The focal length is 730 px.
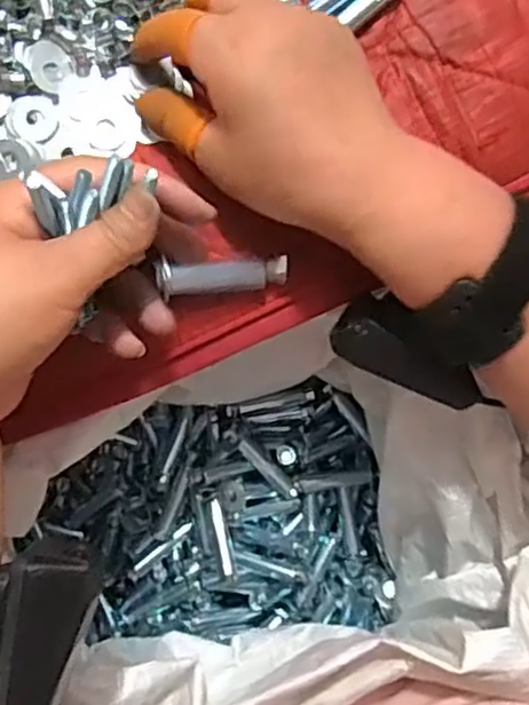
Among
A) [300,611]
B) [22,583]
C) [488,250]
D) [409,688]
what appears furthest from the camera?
[300,611]

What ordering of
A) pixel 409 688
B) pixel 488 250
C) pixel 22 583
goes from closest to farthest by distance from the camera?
pixel 22 583
pixel 488 250
pixel 409 688

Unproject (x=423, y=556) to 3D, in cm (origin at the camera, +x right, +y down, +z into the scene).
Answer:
(9.8, 12.6, 47.6)

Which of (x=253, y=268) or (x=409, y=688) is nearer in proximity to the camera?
(x=253, y=268)

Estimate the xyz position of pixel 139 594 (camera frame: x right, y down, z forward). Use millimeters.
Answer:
(-88, 167, 520)

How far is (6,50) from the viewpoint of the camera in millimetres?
326

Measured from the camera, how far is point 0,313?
0.810 ft

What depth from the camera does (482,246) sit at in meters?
0.291

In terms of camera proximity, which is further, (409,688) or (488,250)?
(409,688)

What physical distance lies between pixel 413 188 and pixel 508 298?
57 mm

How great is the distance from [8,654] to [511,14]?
0.346m

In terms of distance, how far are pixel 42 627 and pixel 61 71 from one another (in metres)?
0.242

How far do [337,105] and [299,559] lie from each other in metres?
0.323

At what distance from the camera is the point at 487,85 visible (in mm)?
340

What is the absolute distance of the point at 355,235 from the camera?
29.8cm

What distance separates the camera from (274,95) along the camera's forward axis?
280 mm

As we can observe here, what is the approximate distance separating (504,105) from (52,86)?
0.709ft

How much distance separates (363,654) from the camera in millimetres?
362

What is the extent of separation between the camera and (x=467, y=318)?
295 mm

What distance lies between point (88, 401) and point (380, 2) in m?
0.237

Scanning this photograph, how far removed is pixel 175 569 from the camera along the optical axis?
20.72 inches

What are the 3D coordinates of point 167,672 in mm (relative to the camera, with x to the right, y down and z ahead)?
(-49, 157, 376)

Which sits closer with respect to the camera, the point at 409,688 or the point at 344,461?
the point at 409,688
